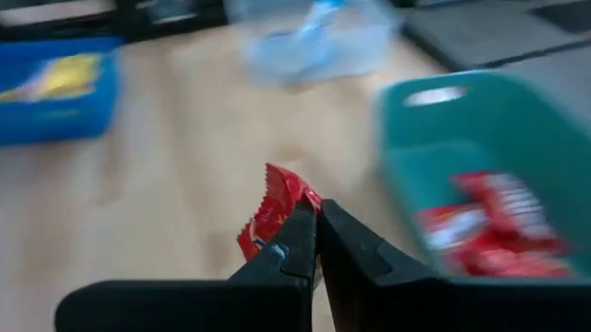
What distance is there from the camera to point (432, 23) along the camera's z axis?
2340 mm

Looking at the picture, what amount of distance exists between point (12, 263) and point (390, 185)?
0.986ft

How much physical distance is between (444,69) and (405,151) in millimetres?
184

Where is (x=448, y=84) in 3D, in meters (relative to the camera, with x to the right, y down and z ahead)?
(0.135, -0.072, 0.272)

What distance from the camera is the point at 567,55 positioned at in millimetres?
2088

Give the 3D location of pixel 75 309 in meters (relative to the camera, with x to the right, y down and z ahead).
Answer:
(-0.025, 0.016, 0.034)

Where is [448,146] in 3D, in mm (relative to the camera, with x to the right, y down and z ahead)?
(157, -21, 317)

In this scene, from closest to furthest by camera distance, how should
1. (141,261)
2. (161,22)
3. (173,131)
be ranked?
(141,261)
(173,131)
(161,22)

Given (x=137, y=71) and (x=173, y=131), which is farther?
(x=137, y=71)

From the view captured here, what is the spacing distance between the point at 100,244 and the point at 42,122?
0.145 metres

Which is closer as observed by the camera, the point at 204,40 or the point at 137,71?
the point at 137,71

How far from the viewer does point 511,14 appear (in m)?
2.450

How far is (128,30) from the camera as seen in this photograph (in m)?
0.441

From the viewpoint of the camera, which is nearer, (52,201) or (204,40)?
(52,201)

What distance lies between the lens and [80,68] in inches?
12.77

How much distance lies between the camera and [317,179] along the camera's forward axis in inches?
11.54

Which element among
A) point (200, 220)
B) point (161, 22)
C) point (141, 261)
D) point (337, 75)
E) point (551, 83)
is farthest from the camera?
point (551, 83)

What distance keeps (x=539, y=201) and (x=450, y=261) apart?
0.112m

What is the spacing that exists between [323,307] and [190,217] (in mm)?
131

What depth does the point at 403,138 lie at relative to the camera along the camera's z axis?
299 mm

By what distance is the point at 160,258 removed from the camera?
0.787ft

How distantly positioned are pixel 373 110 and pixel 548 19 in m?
2.978

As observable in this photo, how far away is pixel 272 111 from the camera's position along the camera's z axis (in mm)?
354
